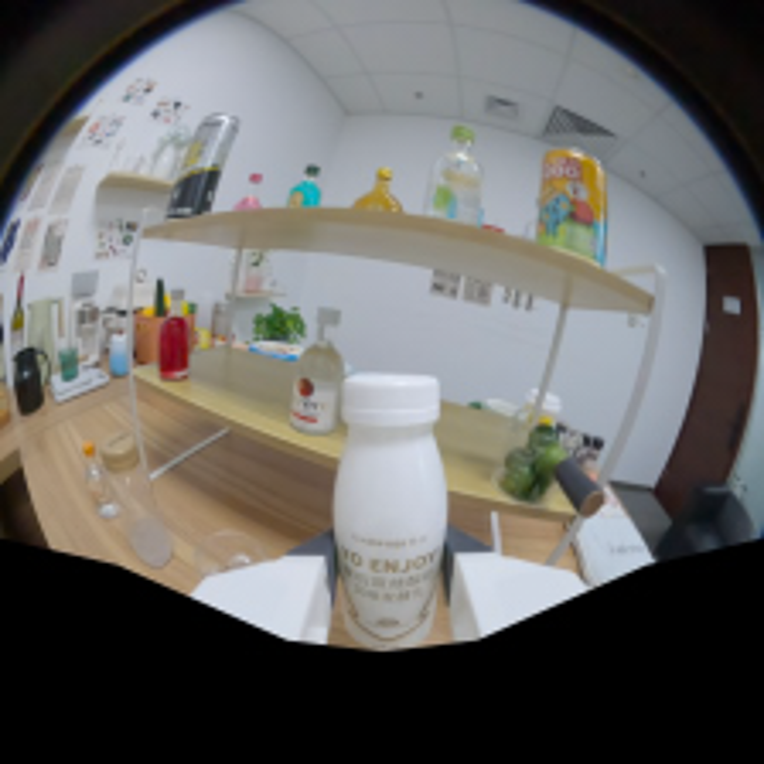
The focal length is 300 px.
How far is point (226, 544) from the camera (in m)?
0.20
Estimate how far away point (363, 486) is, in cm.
9.9
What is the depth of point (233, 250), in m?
1.28
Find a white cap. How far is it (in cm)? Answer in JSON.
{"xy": [366, 400], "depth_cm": 9.6}
